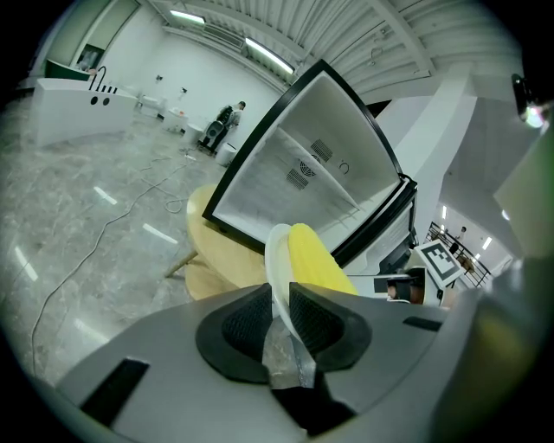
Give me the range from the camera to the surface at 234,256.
32.5 centimetres
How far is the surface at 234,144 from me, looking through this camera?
287.2 centimetres
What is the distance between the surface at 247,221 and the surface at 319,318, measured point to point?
34.5 centimetres
